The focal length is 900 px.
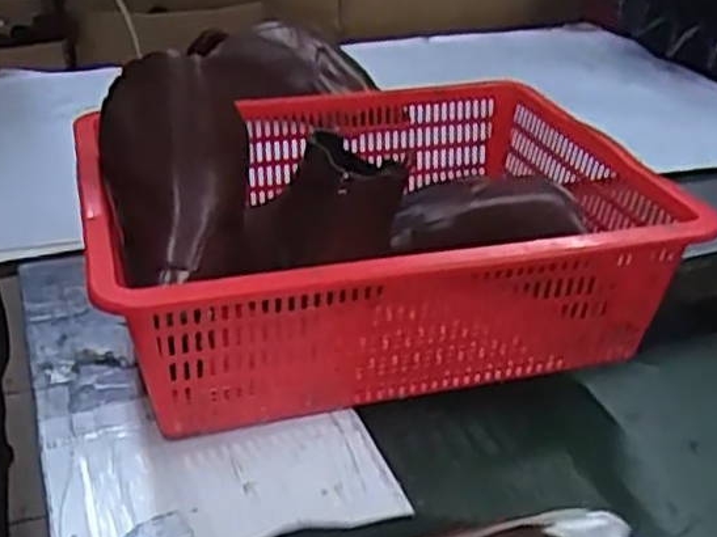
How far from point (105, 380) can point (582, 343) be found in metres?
0.394

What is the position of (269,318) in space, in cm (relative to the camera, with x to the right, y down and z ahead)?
(-6.1, 3.4, 61.6)

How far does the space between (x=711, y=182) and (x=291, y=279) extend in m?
0.679

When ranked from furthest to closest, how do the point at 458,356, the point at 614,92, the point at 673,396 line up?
the point at 614,92
the point at 673,396
the point at 458,356

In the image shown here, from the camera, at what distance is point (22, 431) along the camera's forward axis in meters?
1.864

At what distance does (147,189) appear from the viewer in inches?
30.99

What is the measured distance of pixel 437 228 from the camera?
2.833 ft

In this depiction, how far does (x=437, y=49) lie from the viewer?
153.1 cm

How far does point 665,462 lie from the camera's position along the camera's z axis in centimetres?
73.1

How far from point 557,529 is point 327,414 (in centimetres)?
35.2

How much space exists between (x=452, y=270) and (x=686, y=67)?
95.1 cm

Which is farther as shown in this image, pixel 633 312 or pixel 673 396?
pixel 673 396

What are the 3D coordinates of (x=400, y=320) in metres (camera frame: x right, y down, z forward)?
(0.031, 0.038, 0.662)

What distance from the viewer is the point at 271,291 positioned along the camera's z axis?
59.2 cm

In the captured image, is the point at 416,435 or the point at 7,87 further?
the point at 7,87

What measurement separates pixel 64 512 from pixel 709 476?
1.613 feet

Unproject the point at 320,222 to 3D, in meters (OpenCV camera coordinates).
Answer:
(-0.034, -0.042, 0.812)

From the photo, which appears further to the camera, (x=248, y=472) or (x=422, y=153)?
(x=422, y=153)

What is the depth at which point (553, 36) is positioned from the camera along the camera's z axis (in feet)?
5.138

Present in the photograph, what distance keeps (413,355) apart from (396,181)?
0.175 meters

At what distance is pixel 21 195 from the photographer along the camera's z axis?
1373 mm

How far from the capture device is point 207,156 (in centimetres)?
76.9

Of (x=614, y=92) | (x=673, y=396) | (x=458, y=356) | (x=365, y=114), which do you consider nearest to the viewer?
(x=458, y=356)
